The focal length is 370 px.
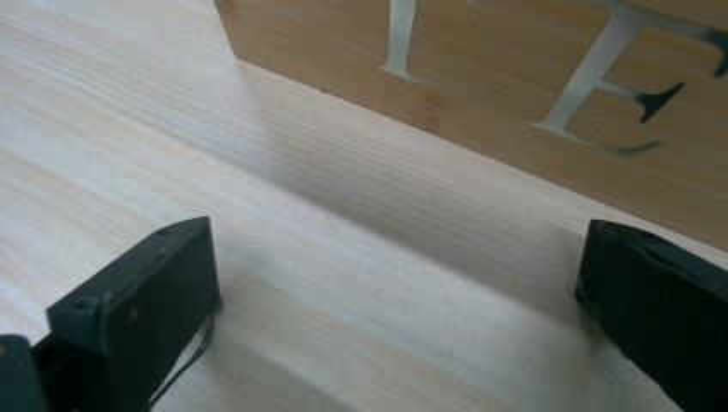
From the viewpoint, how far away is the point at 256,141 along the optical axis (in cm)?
12.0

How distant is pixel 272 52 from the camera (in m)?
0.125

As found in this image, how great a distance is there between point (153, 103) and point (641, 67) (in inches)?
5.43

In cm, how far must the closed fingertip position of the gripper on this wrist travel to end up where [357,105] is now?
4.4

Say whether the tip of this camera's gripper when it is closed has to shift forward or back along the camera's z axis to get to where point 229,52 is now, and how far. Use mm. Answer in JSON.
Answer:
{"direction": "forward", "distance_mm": 26}

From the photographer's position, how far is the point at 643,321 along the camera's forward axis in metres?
0.069

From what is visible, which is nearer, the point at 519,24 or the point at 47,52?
the point at 519,24

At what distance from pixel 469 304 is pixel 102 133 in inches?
4.96

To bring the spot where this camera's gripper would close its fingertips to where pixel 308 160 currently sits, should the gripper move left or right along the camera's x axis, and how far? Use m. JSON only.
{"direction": "left", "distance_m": 0.026}

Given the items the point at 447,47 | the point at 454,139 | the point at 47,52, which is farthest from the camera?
the point at 47,52

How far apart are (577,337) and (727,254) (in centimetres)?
5.0

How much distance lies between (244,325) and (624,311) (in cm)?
8.5

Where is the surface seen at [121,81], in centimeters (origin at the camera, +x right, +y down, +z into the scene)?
(-8.6, -4.4, 13.2)

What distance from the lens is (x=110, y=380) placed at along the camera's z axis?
0.055 m

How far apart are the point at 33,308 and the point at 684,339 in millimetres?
143

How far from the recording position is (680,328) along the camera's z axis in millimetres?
62

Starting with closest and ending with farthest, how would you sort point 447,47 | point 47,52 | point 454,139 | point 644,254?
point 644,254, point 447,47, point 454,139, point 47,52

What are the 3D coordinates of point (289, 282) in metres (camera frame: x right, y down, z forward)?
(-0.020, 0.020, 0.099)

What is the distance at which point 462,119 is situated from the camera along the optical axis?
0.353 feet

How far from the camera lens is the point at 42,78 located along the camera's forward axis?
13.2 centimetres

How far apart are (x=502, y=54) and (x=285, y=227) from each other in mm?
71

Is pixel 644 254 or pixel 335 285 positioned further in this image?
pixel 335 285

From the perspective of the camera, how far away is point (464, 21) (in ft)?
0.274

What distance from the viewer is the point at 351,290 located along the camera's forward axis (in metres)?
0.098

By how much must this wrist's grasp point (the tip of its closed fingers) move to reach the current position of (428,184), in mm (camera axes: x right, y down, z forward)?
(11, -13, 0)

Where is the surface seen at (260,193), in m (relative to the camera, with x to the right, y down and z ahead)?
(-0.031, -0.004, 0.111)

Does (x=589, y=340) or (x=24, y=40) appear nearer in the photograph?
(x=589, y=340)
